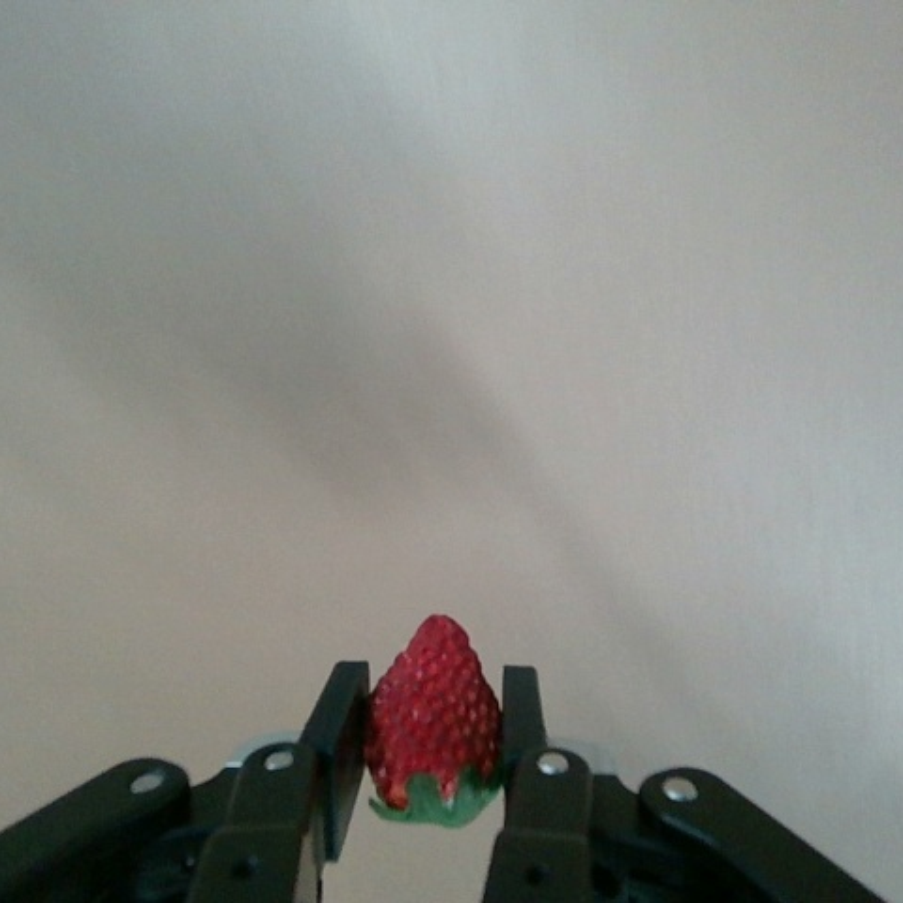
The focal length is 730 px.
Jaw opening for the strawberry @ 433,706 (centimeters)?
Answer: 2.5 centimeters, roughly.
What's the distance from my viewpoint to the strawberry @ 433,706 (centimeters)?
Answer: It's about 13.4 centimeters away.
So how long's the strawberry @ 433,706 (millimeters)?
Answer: I'd guess 39 millimeters.
